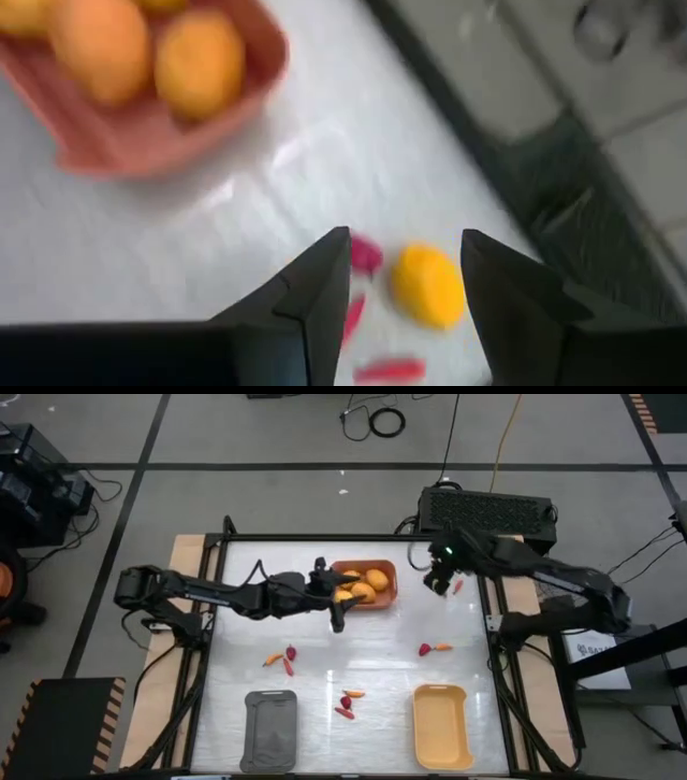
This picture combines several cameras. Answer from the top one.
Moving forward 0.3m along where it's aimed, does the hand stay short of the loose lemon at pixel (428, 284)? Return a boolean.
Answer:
false
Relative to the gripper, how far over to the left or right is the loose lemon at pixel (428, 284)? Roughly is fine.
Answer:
right by 1in
